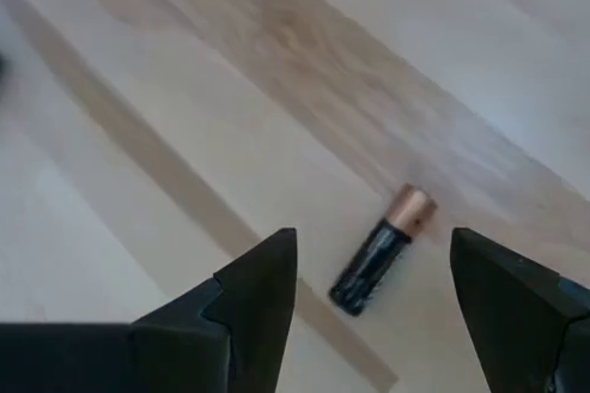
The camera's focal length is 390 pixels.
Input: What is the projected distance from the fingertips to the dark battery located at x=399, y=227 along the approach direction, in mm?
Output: 27 millimetres
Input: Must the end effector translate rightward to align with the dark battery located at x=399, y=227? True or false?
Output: true
